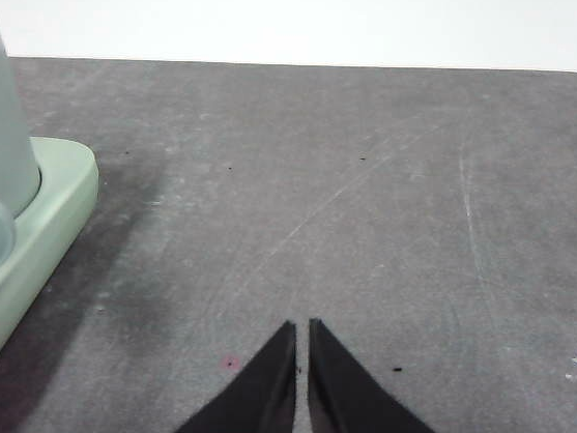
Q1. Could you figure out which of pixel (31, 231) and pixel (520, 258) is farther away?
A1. pixel (520, 258)

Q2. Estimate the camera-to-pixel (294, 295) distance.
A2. 0.291 metres, roughly.

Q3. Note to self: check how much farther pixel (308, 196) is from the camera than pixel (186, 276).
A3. Estimated 0.082 metres.

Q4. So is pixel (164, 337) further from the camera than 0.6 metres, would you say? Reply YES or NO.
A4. NO

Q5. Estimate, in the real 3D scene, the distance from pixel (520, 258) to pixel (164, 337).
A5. approx 0.244 metres

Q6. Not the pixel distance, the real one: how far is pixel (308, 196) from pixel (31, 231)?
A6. Around 0.205 metres.

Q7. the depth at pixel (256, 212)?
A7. The depth is 0.366 metres.

